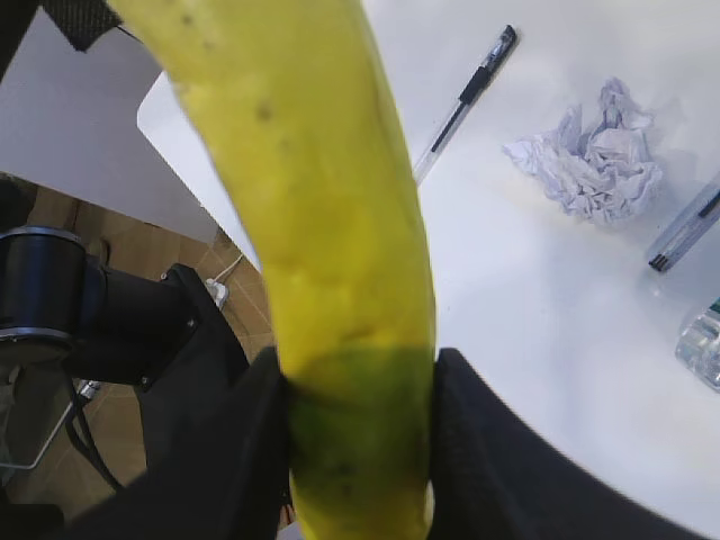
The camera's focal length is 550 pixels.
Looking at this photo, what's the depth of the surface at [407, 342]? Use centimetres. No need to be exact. around 9 centimetres
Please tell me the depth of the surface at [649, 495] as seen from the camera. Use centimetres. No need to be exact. around 31 centimetres
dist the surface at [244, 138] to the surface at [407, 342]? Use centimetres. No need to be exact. around 4 centimetres
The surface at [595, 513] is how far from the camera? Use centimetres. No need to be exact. around 6 centimetres
